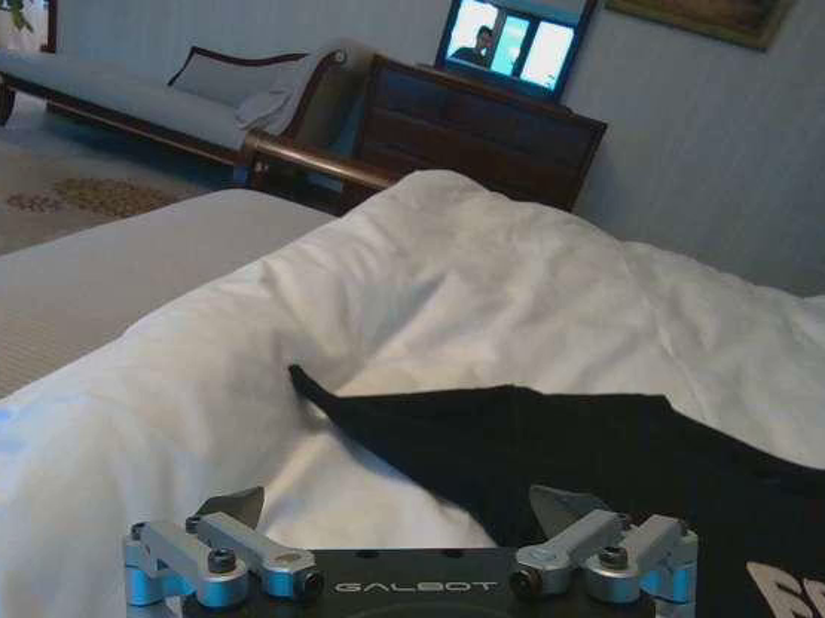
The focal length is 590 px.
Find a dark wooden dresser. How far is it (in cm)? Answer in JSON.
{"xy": [518, 144], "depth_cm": 280.4}
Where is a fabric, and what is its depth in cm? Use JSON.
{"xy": [458, 285], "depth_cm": 69.4}
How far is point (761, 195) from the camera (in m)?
3.083
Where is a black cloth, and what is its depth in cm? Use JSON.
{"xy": [474, 444], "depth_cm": 40.3}
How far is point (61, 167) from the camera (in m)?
2.807
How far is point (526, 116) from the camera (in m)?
2.745
